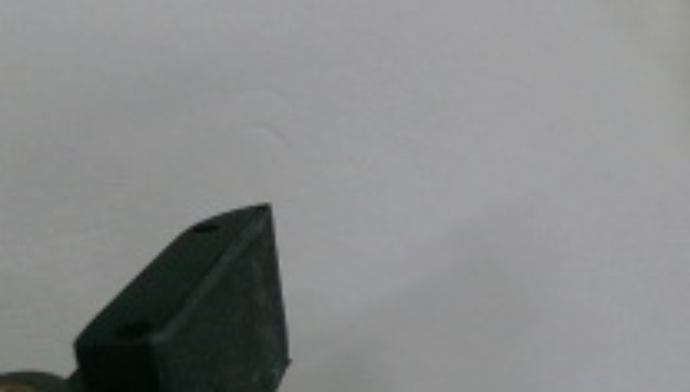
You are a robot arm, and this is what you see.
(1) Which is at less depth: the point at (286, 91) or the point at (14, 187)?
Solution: point at (14, 187)
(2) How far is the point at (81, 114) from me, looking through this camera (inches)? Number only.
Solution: 6.2
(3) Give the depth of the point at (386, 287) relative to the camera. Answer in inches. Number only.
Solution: 6.0
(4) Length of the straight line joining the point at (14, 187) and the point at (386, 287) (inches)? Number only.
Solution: 2.8
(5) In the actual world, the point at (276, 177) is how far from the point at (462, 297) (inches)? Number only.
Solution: 1.9
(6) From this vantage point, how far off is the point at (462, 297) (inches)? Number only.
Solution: 6.1
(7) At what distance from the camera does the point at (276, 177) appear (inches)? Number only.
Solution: 6.3
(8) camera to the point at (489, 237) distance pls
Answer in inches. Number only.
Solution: 6.5
